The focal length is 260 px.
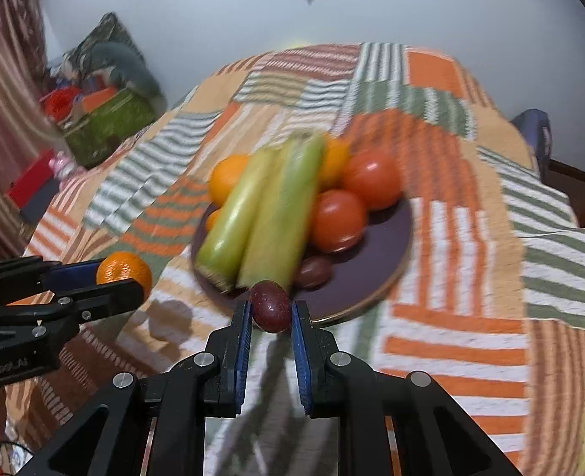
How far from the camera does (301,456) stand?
106mm

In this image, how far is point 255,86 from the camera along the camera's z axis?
42.5 centimetres

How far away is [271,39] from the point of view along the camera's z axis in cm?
101.6

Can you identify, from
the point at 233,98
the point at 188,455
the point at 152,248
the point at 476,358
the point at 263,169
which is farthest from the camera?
the point at 233,98

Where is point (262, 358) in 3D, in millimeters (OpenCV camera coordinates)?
(-18, 75, 153)

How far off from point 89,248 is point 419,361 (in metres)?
0.335

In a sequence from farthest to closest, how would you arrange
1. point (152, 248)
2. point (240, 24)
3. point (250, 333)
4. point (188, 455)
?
point (240, 24) → point (152, 248) → point (250, 333) → point (188, 455)

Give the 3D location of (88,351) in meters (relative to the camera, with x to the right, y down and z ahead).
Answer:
(-0.176, 0.099, 0.163)

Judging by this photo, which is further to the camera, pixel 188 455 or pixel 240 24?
pixel 240 24

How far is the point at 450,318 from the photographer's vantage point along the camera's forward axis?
0.154 meters

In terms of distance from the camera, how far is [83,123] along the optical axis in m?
1.001

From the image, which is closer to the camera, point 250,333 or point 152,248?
point 250,333

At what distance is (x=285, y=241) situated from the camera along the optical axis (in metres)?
0.160

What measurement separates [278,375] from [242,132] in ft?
1.081

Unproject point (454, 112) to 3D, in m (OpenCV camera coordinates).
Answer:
(0.252, -0.191, 0.315)

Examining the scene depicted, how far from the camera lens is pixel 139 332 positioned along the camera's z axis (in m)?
0.176

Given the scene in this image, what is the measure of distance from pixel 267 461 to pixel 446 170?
0.956ft

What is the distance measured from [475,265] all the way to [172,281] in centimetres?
24.8

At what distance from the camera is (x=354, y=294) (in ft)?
0.530

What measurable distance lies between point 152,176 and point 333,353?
35.7 centimetres

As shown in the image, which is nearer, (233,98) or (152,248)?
(152,248)

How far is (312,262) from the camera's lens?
0.180 meters

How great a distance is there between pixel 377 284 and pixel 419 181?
0.133m
